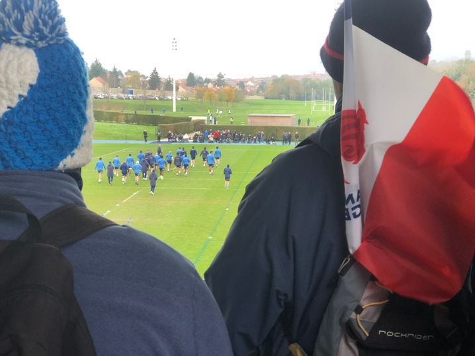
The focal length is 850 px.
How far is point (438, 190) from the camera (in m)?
1.469
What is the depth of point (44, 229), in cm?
137.4
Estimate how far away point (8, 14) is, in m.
1.391
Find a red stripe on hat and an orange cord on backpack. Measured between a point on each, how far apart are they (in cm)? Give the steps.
Red stripe on hat: pixel (342, 57), depth ≈ 152.4 cm
Orange cord on backpack: pixel (363, 308), depth ≈ 147.6 cm
Difference in the image plane ≈ 44.4 cm
Depth difference = 152.4 - 147.6 = 4.8 cm
Total distance = sqrt(difference in the image plane^2 + depth difference^2) = sqrt(44.4^2 + 4.8^2) = 44.7 cm
